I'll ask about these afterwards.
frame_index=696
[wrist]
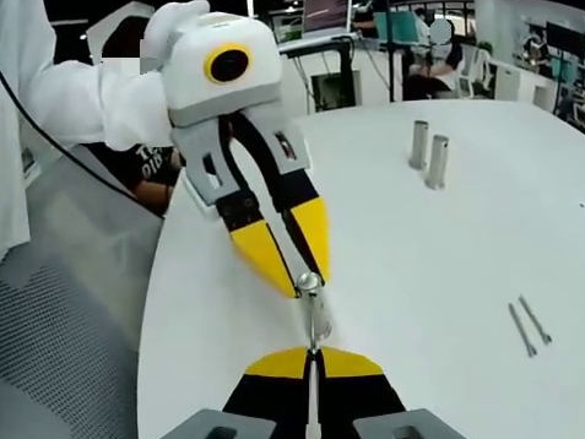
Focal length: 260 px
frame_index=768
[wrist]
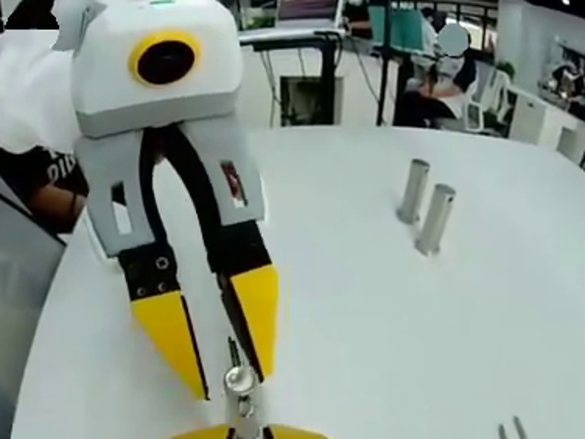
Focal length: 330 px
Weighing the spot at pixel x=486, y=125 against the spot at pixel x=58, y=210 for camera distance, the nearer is the spot at pixel x=58, y=210.
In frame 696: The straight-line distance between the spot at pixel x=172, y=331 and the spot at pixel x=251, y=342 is 7.7 cm.
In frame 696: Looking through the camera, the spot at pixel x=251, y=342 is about 17.8 cm away.
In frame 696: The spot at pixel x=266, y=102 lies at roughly 16.9 cm from the camera.
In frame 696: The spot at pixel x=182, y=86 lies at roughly 12.6 cm from the camera.
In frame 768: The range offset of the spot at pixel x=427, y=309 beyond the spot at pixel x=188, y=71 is 11.7 cm.
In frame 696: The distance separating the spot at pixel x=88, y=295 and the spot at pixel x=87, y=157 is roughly 17.9 cm.
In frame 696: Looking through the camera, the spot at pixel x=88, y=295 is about 19.4 cm away.
